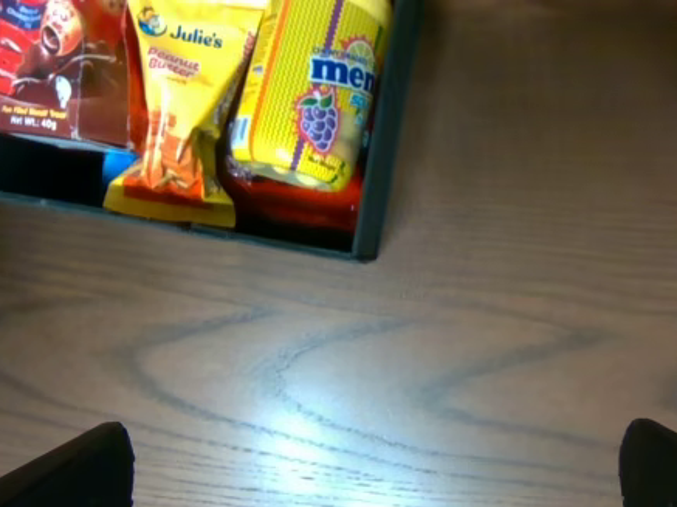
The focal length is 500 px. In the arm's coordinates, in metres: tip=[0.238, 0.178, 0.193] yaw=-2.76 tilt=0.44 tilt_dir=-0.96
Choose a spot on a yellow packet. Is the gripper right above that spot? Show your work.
Yellow packet: pixel (197, 33)
Spot straight below the gripper: (408, 335)
Error right in the picture ≈ -0.097 m
Error up in the picture ≈ 0.148 m
Picture right, in the arm's axes = (cos(yaw), sin(yaw)) = (cos(-2.76), sin(-2.76)) = (-0.928, -0.372)
Picture up, in the arm's axes = (-sin(yaw), cos(yaw)) = (0.372, -0.928)
Move = error right × picture right + error up × picture up = -0.097 × (-0.928, -0.372) + 0.148 × (0.372, -0.928) = (0.145, -0.101) m
New position = tip + move = (0.238, 0.178) + (0.145, -0.101) = (0.383, 0.077) m
Length of the move = √(0.145² + (-0.101)²) = 0.177 m
Lined up (within 0.02 m)? 0.177 ≥ 0.02, so no
